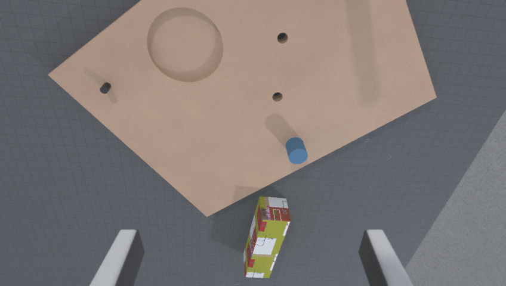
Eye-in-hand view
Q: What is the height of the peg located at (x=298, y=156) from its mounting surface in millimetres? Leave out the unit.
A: 16
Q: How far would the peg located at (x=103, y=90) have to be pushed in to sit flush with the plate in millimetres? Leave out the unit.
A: 7
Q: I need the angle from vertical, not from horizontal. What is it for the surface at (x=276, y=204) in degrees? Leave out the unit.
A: 0
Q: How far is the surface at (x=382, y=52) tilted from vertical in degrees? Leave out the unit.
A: 90
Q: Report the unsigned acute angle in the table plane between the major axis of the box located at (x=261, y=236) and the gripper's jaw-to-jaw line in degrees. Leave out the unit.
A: 79
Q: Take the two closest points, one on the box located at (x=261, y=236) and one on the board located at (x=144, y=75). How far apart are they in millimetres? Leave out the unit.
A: 14
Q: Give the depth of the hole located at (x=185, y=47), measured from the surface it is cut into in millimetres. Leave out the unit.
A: 4
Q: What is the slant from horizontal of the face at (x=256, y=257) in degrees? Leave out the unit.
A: 0
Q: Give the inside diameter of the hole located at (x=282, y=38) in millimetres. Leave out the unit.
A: 7
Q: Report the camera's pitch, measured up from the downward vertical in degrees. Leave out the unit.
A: 35
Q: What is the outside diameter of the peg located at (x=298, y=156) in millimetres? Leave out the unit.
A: 15
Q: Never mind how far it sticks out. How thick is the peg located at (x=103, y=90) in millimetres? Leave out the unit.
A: 5
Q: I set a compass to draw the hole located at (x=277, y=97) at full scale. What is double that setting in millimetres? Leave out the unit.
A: 7
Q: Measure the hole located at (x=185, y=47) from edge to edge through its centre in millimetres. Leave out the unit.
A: 49
